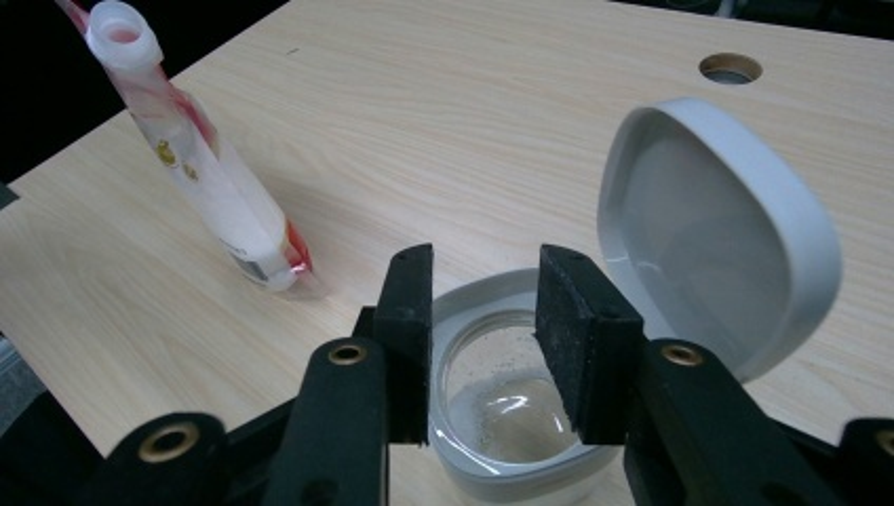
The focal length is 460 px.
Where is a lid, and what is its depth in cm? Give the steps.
Pixel: (717, 239)
Edge pixels: (615, 138), (800, 341)
Apparent size = sqrt((800 - 615)**2 + (341 - 138)**2) = 275 px
True size ~ 7.5 cm
Distance = focal length * true size / apparent size = 460 * 7.5 / 275 = 12.5 cm
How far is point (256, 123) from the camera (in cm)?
45.9
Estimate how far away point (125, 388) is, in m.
0.296
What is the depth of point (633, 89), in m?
0.403
